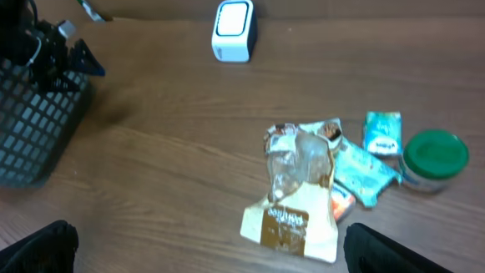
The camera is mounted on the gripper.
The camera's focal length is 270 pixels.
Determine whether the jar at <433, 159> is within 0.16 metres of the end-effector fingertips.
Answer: no
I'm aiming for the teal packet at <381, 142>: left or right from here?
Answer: right
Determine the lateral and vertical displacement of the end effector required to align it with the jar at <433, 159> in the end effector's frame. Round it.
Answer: 28 centimetres right, 10 centimetres down
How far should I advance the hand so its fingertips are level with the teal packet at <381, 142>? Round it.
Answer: 32 centimetres
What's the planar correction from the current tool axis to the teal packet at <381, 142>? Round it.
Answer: 27 centimetres right, 12 centimetres down
